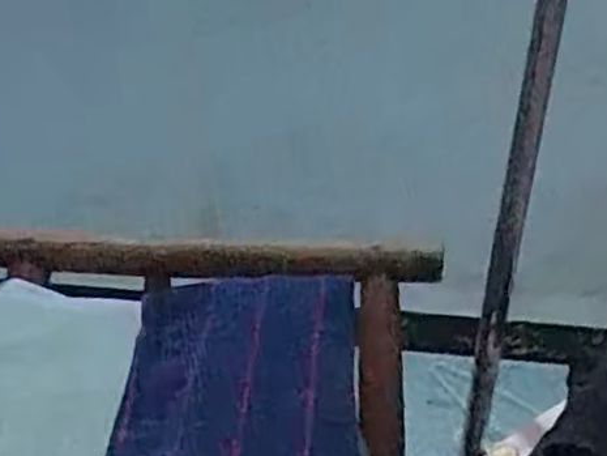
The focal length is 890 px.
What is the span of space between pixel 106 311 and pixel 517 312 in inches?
44.45

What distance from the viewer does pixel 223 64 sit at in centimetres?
70.7

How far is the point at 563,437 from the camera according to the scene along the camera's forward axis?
0.611 m

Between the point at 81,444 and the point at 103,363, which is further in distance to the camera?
the point at 103,363

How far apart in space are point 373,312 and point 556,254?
999 millimetres

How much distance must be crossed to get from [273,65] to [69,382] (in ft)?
0.966

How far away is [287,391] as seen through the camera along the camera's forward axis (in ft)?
1.833

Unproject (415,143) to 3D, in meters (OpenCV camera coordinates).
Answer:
(0.137, -0.103, 1.090)

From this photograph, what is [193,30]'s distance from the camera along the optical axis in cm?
59.9

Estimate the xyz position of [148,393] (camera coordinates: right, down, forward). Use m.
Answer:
(-0.100, 0.107, 0.574)

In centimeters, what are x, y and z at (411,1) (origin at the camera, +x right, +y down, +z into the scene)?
(7.9, -16.4, 65.9)

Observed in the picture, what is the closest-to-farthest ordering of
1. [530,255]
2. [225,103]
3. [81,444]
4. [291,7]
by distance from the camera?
[81,444] < [291,7] < [225,103] < [530,255]

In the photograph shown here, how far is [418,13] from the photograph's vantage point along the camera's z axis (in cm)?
68.2

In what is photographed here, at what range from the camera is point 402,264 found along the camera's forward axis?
72.6 centimetres

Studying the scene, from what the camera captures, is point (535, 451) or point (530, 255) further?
point (530, 255)

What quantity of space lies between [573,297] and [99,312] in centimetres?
121.7

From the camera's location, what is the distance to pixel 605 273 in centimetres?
169.7

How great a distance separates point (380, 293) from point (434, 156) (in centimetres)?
39.3

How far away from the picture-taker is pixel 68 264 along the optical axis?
745 millimetres

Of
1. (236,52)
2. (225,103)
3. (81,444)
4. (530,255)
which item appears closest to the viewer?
(81,444)

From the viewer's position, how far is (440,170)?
3.681ft

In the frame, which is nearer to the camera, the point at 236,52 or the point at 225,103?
the point at 236,52

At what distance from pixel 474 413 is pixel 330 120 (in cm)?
33.0
